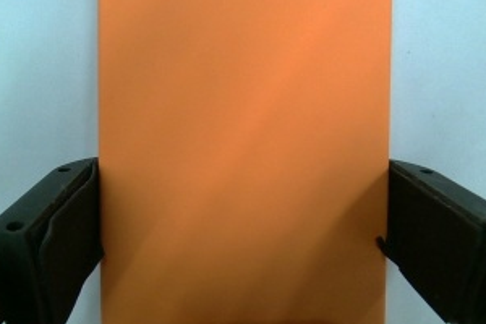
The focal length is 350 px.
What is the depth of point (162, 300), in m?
0.09
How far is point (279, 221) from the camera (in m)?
0.09
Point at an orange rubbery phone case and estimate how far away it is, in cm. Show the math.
Pixel: (245, 67)
Edge pixels: (102, 179), (386, 179)
Apparent span = 386 − 102 = 284 px
Physical span ≈ 6.8 cm
Depth = focal length × physical span ÷ apparent span = 350 × 6.8 ÷ 284 = 8.4 cm
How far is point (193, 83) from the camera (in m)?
0.08
